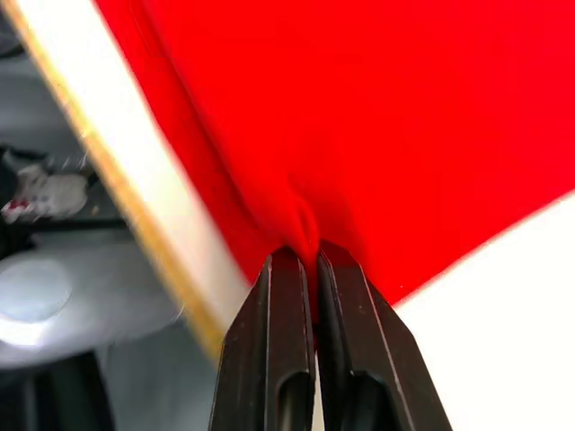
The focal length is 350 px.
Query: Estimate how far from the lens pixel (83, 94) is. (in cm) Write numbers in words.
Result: Fourteen centimetres
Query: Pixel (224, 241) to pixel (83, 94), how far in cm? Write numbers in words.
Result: Nine centimetres
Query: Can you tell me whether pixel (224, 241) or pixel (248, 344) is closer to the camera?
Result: Pixel (248, 344)
